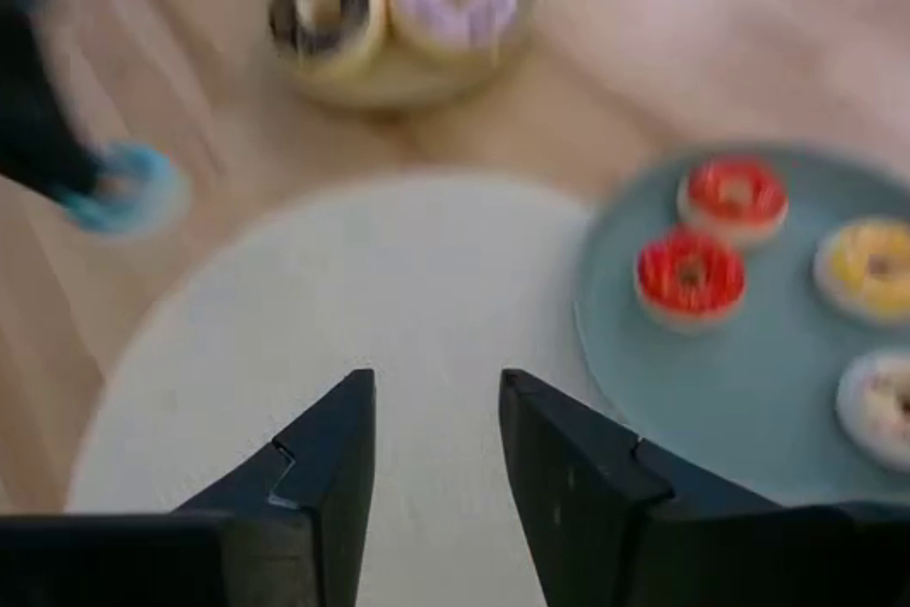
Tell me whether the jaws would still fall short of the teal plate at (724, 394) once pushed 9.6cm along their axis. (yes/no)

Yes.

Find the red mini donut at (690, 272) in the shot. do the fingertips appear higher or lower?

Lower.

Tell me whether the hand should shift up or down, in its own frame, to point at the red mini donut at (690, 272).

Down.

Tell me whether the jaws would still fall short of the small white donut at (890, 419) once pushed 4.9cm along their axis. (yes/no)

Yes.

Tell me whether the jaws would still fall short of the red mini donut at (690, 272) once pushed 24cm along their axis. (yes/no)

No.

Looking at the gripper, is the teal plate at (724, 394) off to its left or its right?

right

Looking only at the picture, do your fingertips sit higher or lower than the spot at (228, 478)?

Higher.

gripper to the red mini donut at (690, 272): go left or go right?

right

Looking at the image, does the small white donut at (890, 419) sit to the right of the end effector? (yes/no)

Yes.

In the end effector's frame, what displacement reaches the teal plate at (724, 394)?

Right by 14.3cm, then down by 7.4cm, then forward by 13.2cm.

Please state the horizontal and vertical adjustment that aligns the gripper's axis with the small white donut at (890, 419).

Right by 19.6cm, then down by 7.0cm.

